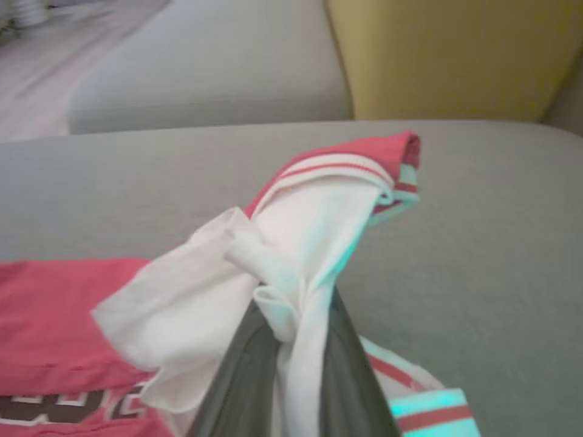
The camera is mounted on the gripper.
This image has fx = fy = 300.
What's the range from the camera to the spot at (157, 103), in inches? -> About 22.2 in
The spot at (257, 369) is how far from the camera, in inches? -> About 2.5 in
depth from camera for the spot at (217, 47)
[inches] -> About 25.7 in
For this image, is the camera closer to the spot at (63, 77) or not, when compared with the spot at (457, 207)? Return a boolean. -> False
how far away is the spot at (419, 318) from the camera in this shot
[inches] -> About 7.8 in
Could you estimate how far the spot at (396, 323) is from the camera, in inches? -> About 7.7 in
